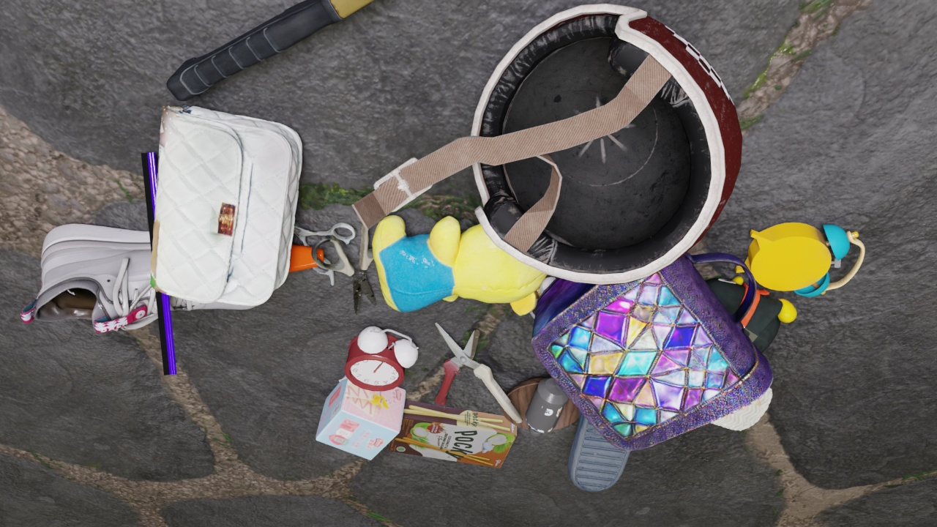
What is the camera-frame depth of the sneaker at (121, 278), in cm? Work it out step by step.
Opposite edges: (41, 281), (249, 307)
Real span parallel to the image plane ≈ 24.7 cm
Span in pixels = √((249 − 41)² + (307 − 281)²) = 210 px
Focal length ≈ 670 px
Depth = focal length × real span / span in pixels = 670 × 24.7 / 210 = 78.8 cm
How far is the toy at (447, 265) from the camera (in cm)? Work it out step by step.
Opposite edges: (377, 272), (545, 274)
Real span parallel to the image plane ≈ 19.5 cm
Span in pixels = √((545 − 377)² + (274 − 272)²) = 168 px
Depth = focal length × real span / span in pixels = 670 × 19.5 / 168 = 77.8 cm
